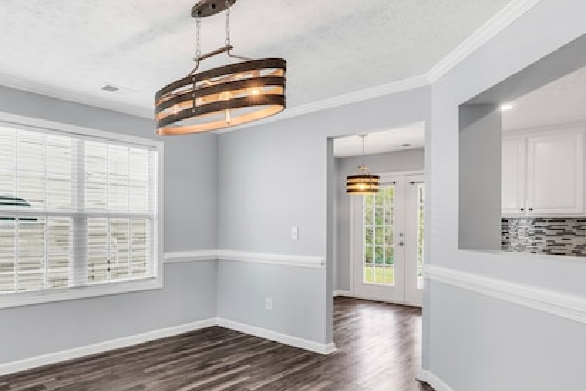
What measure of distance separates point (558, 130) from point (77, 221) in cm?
554

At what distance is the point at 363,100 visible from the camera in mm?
4081

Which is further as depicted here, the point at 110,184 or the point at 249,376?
the point at 110,184

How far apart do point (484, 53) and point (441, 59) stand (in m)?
0.46

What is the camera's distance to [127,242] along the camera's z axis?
434 cm

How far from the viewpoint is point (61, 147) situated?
12.7 feet

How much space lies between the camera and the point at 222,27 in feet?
8.82

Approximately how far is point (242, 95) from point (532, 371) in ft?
7.09

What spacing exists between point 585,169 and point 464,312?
3.13 metres

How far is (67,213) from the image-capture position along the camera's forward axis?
3.83 metres

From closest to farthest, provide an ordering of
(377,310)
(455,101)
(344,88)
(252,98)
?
(252,98) → (455,101) → (344,88) → (377,310)

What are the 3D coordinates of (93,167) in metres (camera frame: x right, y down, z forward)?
(-2.07, -0.28, 4.09)

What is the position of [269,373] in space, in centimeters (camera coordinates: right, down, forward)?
(-22, 162, 353)

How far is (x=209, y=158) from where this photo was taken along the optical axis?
5.25 m

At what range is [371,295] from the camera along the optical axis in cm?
712

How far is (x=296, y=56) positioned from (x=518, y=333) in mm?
2390

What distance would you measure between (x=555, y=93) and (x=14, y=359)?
549 centimetres

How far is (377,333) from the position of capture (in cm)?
493

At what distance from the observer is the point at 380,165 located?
719 cm

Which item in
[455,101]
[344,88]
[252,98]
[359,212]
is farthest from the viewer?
[359,212]

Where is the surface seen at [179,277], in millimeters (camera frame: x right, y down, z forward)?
(-1384, 1015, 4773)

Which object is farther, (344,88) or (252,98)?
(344,88)

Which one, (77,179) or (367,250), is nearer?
(77,179)
